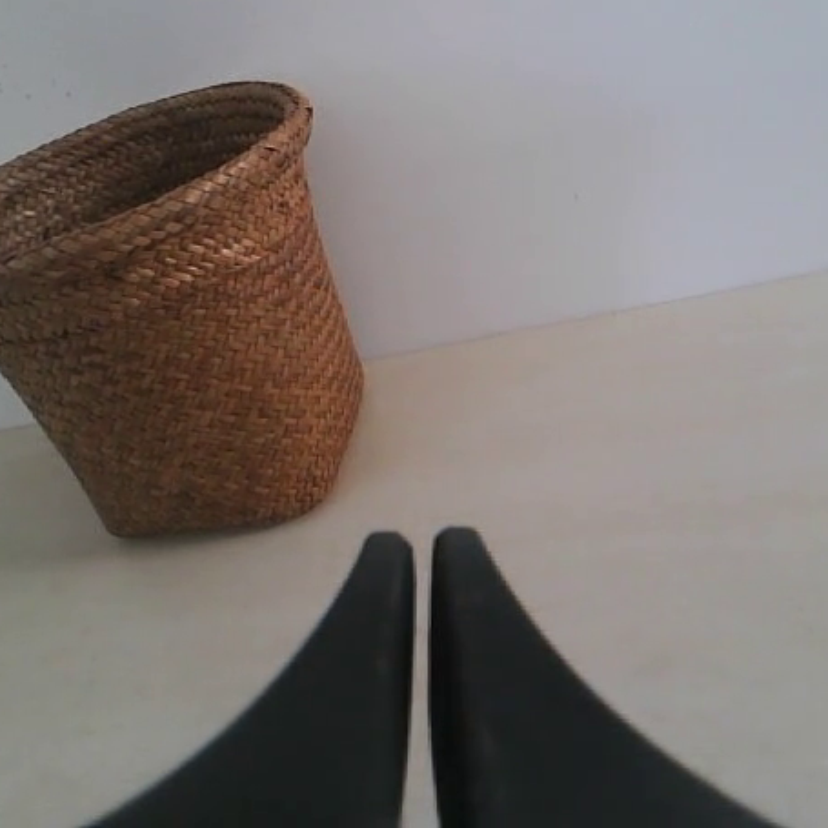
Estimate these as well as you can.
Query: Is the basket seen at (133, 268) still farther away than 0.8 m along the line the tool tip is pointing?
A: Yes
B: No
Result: B: No
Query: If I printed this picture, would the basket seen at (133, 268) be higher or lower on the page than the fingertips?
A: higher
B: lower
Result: A: higher
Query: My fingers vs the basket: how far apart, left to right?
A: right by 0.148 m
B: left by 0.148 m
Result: B: left by 0.148 m
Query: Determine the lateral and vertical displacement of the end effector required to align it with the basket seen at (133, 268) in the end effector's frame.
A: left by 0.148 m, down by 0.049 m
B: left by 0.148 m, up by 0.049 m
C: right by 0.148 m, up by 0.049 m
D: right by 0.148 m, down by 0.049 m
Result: A: left by 0.148 m, down by 0.049 m
